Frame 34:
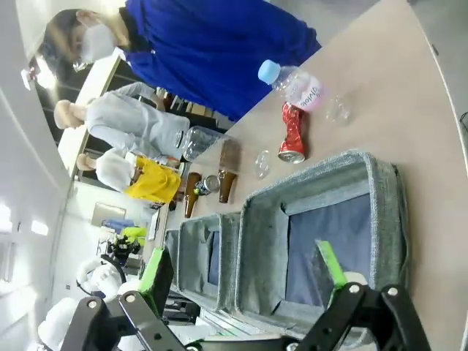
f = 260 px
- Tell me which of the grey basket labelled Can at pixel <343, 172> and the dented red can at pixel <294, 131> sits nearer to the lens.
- The grey basket labelled Can sits closer.
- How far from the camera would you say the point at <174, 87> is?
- Its depth is about 0.831 m.
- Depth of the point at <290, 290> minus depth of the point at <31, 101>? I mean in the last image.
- Estimated -2.278 m.
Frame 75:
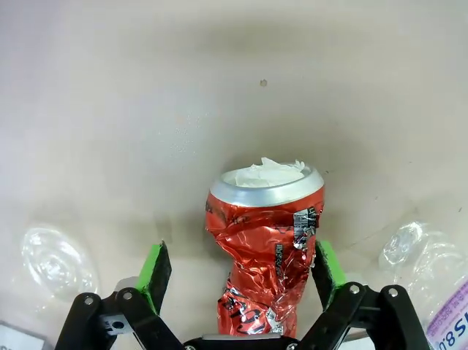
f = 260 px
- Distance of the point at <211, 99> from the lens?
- 0.133 m from the camera.
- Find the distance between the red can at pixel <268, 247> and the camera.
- 0.111 m.
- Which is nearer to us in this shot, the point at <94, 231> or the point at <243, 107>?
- The point at <243, 107>, I think.
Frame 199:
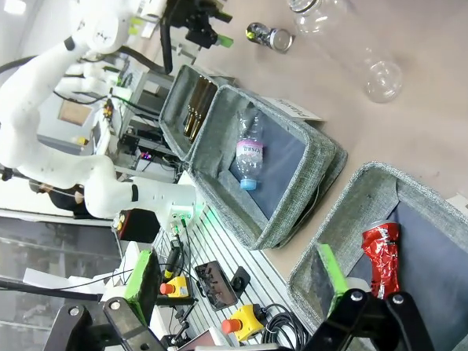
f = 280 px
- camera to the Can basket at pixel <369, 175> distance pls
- Maybe 0.339 m.
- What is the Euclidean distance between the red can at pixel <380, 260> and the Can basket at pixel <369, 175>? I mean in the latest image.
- Just about 0.110 m.
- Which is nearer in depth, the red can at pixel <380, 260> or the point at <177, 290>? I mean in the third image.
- The red can at pixel <380, 260> is closer.
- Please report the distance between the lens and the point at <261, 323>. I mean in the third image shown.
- Close to 0.647 m.
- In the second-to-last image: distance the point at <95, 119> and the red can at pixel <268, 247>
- The distance is about 0.115 m.
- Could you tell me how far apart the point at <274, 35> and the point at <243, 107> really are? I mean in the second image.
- ~0.042 m
